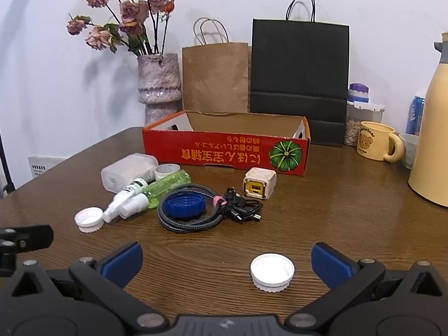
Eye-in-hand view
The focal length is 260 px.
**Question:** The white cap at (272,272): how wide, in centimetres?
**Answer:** I'd put it at 4.1 centimetres.

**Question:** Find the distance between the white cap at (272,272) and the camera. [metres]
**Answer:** 0.229 metres from the camera.

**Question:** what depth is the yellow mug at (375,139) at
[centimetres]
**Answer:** Close to 53.7 centimetres.

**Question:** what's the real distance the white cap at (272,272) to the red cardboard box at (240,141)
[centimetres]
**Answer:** About 28.3 centimetres, straight-line.

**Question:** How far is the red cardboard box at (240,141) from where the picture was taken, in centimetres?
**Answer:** It's 46.3 centimetres away.

